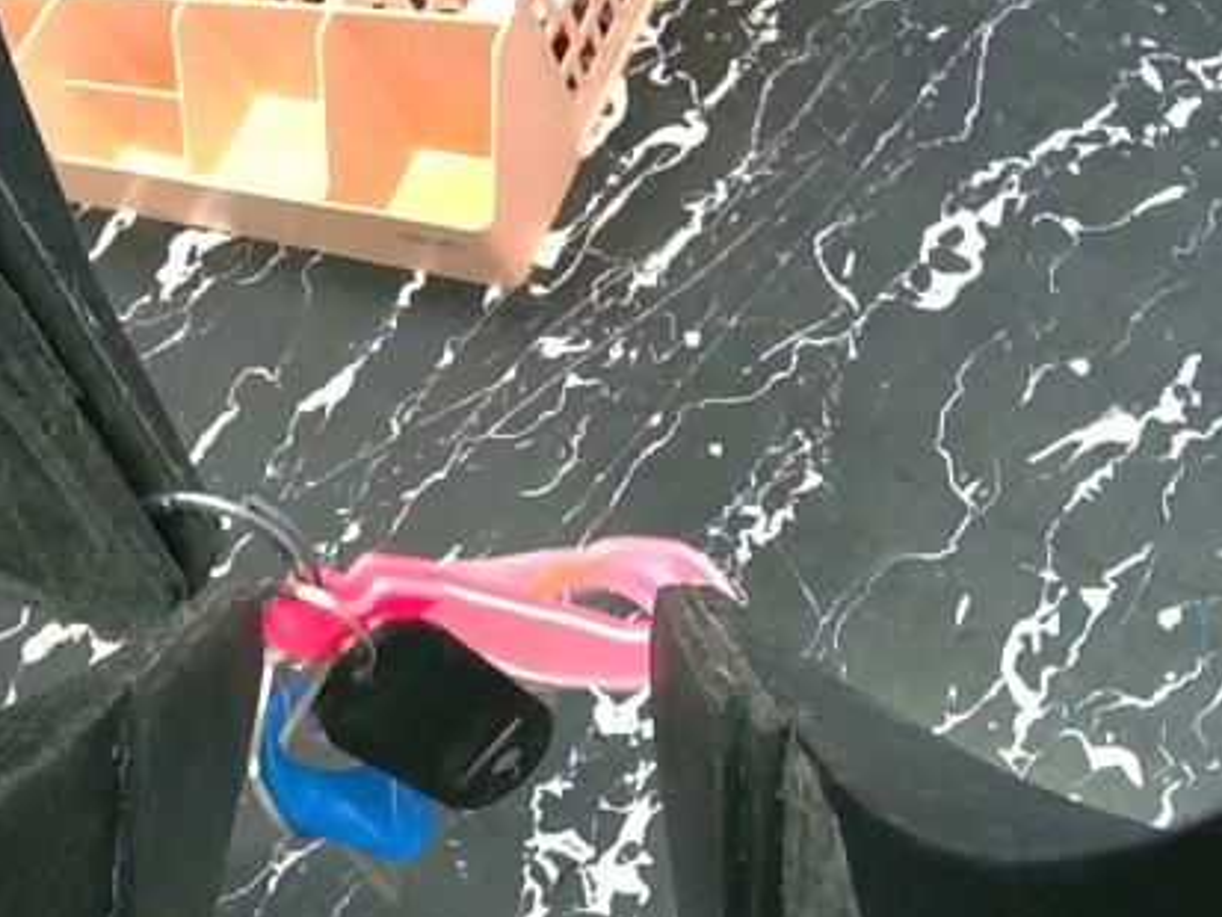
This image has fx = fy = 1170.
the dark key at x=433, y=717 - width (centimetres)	2
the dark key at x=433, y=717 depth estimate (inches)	6
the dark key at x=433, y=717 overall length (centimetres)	3
